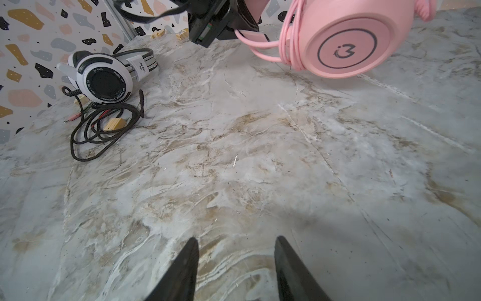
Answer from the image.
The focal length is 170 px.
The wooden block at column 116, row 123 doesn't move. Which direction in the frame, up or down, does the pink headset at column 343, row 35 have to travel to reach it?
down
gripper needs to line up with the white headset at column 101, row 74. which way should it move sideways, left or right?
left
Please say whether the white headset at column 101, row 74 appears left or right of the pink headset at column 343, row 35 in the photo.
left
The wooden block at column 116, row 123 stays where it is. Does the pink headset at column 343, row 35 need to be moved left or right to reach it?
left
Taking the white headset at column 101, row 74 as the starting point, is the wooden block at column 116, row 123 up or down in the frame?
down
